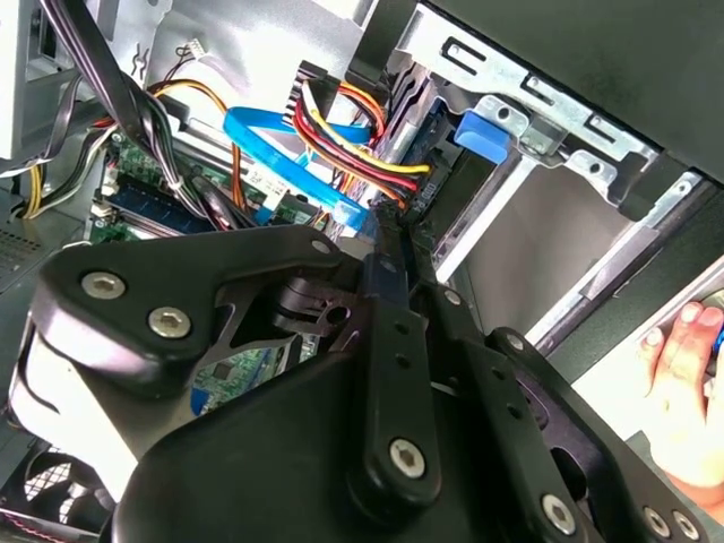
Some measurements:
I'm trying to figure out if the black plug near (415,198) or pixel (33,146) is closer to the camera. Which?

black plug near (415,198)

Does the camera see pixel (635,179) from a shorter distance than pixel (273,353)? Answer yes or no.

Yes

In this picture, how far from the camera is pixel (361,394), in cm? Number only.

7.4

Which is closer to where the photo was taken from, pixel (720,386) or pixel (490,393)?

pixel (490,393)

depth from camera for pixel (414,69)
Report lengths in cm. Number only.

20.8

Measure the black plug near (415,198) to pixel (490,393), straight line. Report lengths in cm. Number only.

7.9

